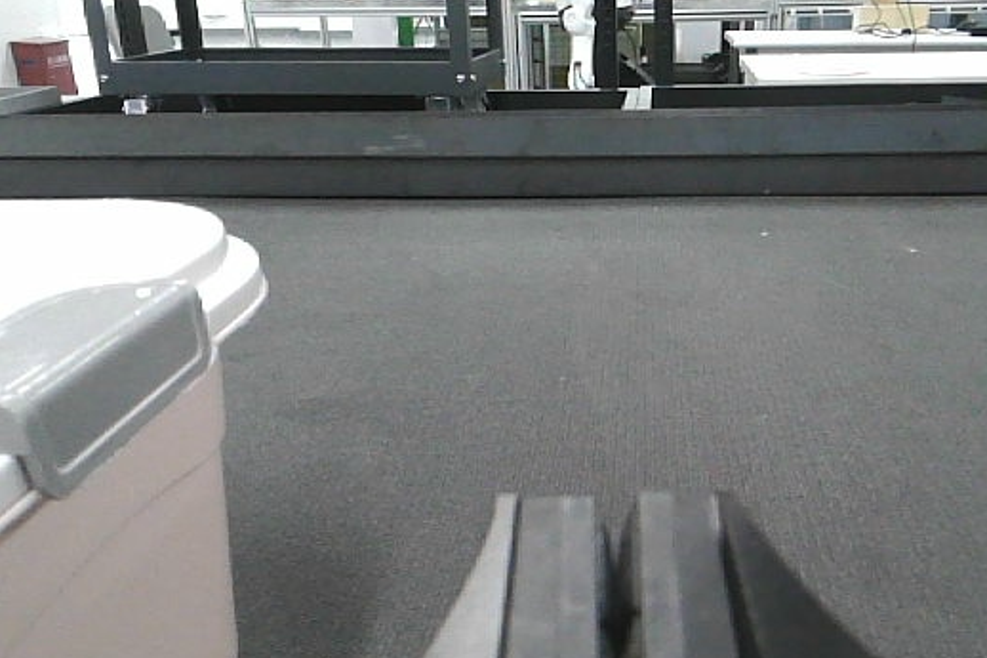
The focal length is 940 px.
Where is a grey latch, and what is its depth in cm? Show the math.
Pixel: (92, 361)
Edge pixels: (34, 303), (143, 424)
Apparent span = √((143 - 34)² + (424 - 303)²) = 163 px
Actual span ≈ 3.9 cm
Depth = focal length · actual span / apparent span = 940 · 3.9 / 163 = 22.5 cm
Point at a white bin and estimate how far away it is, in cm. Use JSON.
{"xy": [117, 639], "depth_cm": 23.7}
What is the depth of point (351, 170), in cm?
90.5
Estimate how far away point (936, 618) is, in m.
0.337
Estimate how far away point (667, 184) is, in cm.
90.0
